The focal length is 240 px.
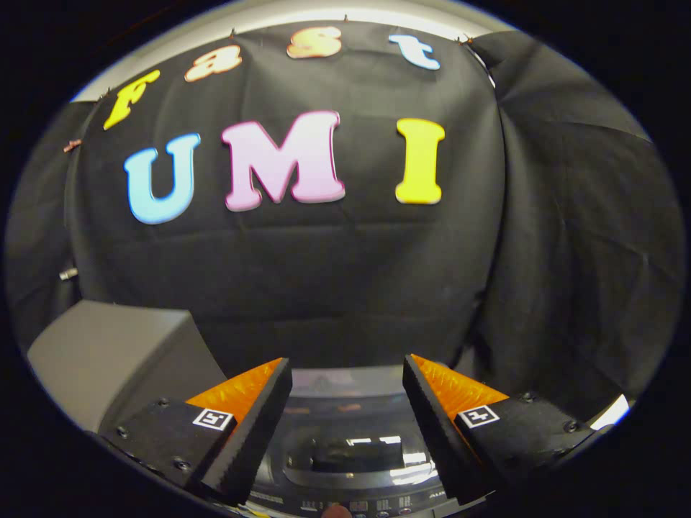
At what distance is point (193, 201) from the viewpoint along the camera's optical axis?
0.509 meters

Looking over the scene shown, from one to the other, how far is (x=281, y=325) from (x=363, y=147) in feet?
1.988

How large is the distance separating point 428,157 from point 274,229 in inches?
17.30

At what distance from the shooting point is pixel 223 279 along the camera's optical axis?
1.969ft

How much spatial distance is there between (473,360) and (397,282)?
0.552 meters

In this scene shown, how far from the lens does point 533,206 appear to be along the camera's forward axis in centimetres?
53.2

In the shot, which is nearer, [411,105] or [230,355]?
[411,105]

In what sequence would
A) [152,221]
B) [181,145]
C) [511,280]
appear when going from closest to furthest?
[181,145], [152,221], [511,280]

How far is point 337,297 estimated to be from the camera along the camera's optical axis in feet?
2.136

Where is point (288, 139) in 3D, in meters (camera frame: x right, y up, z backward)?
(-0.135, 0.325, -0.482)

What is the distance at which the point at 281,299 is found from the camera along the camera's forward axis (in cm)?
63.8

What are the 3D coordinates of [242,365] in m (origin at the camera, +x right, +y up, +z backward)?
(-0.375, -0.437, -0.710)

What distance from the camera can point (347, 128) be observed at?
0.480 meters

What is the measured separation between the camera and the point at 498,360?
647 millimetres

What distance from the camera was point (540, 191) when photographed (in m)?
0.497

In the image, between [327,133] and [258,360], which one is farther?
[258,360]

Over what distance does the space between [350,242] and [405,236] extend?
0.479ft
